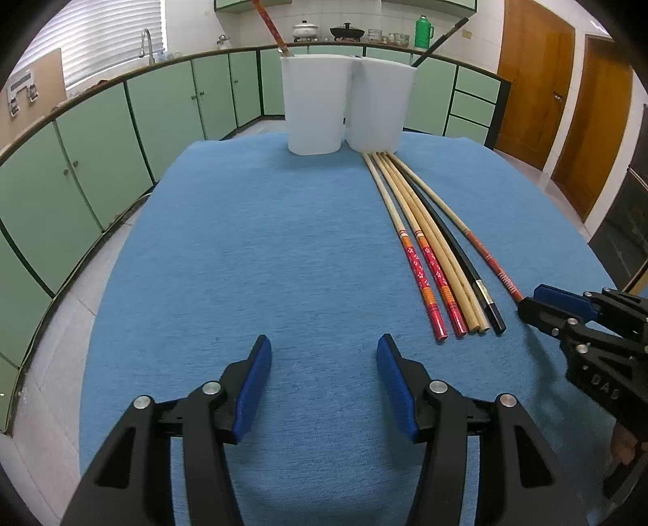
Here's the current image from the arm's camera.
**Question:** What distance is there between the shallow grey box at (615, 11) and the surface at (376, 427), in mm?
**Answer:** I don't see any shallow grey box in this image.

**Question:** Looking at this photo, what's the depth of the blue cloth at (242, 251), in mm?
**Answer:** 168mm

